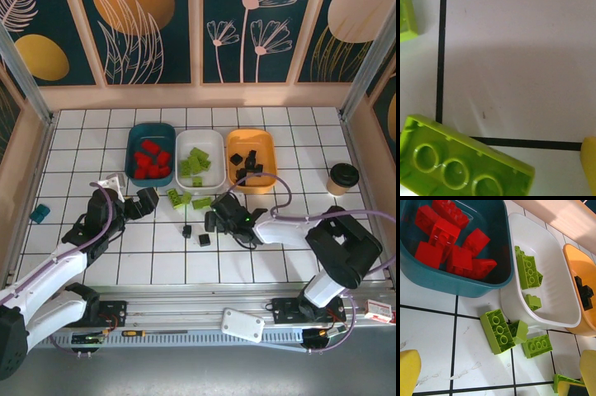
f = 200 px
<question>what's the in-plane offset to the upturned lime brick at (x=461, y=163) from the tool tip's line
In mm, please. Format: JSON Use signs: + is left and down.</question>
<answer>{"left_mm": 10, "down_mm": 3}</answer>
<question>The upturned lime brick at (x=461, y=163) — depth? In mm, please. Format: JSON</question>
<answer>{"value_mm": 90}</answer>
